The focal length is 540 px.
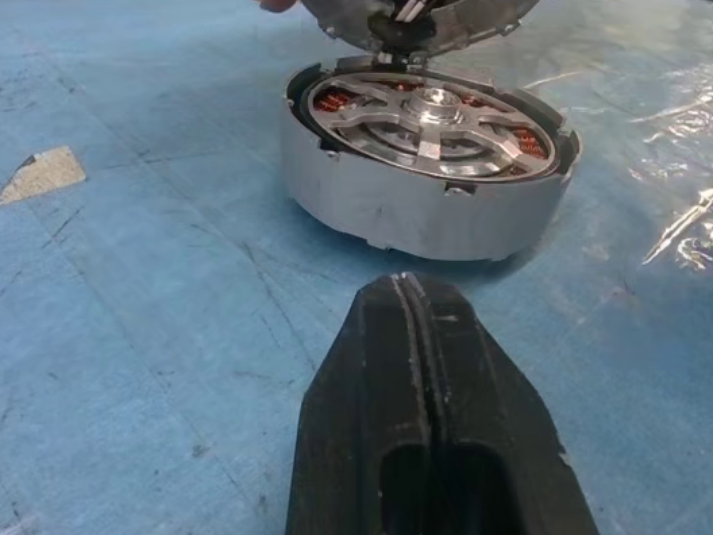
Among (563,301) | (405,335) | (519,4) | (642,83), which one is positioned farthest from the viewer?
(642,83)

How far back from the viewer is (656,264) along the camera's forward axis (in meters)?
0.184

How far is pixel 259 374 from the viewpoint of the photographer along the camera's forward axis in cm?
12.2

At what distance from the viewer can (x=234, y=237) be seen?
0.160 m

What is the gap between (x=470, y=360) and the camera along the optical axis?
72 mm

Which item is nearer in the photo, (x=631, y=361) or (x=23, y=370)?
(x=23, y=370)

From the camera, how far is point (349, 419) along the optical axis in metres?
0.063

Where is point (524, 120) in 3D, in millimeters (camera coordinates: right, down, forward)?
(56, -49, 178)

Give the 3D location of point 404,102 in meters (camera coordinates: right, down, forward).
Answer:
(0.015, -0.053, 0.171)

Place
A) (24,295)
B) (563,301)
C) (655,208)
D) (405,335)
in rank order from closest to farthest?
(405,335) < (24,295) < (563,301) < (655,208)

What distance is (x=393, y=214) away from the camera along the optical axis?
0.143 metres

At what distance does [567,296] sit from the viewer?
163 millimetres

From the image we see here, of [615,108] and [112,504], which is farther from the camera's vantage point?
[615,108]

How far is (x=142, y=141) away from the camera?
0.644ft

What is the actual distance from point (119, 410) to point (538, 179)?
12.1 centimetres

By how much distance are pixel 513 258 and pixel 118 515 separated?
13.1cm

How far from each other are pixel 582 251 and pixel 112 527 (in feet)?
0.521

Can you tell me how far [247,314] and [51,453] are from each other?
0.174ft

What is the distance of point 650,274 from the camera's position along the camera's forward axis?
179 millimetres

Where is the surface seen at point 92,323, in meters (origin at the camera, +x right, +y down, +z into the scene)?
(-0.064, 0.014, 0.127)

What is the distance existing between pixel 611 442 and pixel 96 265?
13.6 centimetres

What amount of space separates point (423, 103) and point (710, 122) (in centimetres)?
22.4

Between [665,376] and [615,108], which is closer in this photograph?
[665,376]
